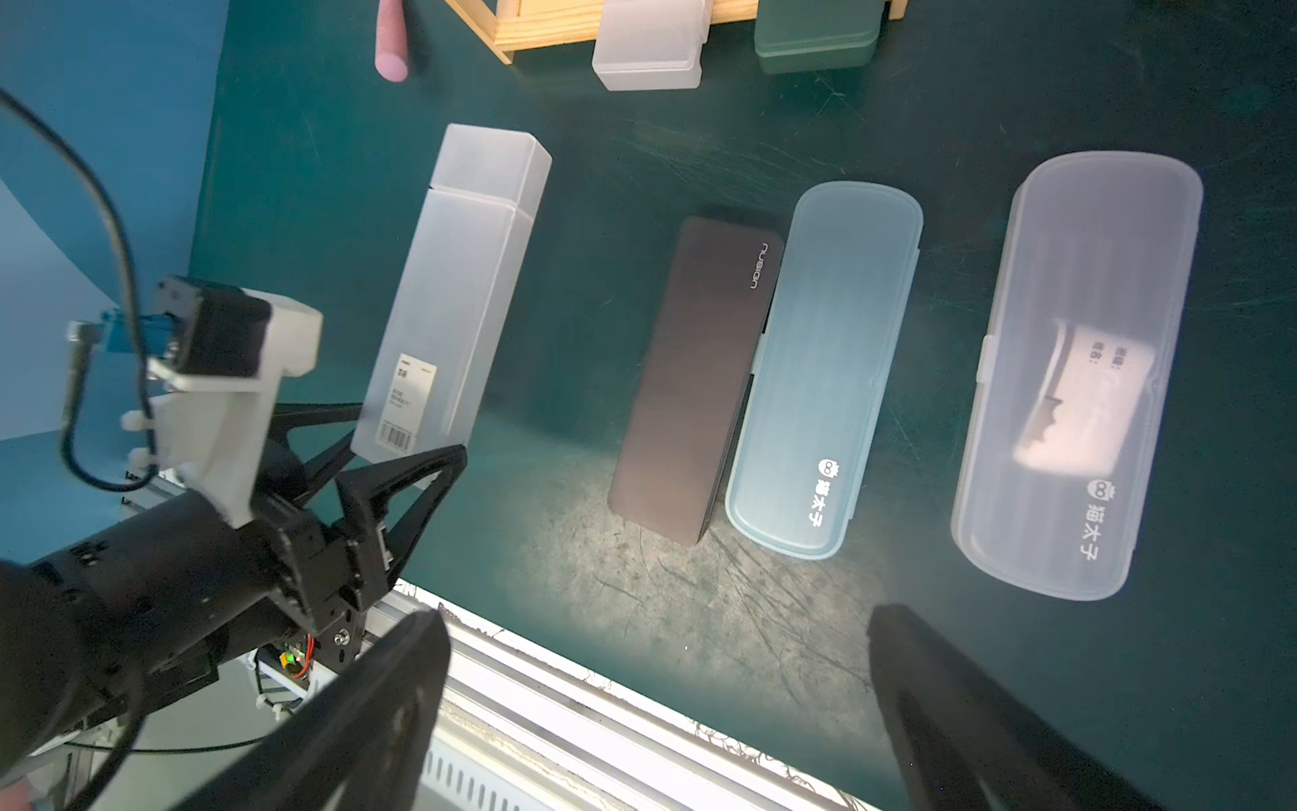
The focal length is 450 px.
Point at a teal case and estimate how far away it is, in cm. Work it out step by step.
Position in the image: (821, 364)
Edges: (758, 351), (885, 382)
Apparent size = √((885 - 758)² + (382 - 351)²) = 131 px
Real size ≈ 7.6 cm
Distance = focal length × real size / apparent size = 450 × 7.6 / 131 = 26.1 cm
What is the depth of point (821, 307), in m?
0.283
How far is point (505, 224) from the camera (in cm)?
27.3
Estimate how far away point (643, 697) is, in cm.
32.2
